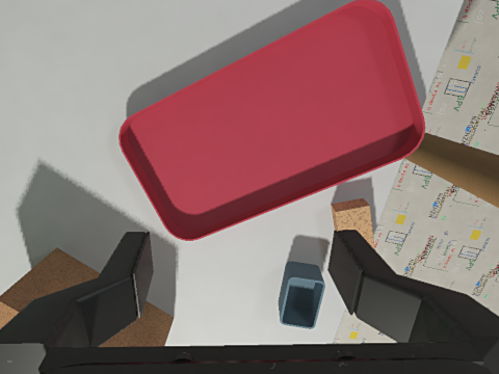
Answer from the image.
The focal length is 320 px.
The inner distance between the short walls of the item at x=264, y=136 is 34.2 centimeters.
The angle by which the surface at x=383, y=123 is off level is 0 degrees.
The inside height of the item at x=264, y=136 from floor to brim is 2.5 centimeters.
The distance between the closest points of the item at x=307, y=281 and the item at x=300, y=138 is 9.5 centimeters.
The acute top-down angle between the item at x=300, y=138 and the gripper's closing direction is 26 degrees.
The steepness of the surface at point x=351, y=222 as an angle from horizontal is 0 degrees.
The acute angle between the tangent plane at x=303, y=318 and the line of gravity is 0 degrees.
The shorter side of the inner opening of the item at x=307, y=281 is 4.5 centimeters.
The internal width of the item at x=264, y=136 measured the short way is 18.2 centimeters.
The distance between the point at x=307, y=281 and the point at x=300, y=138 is 19.1 centimeters.
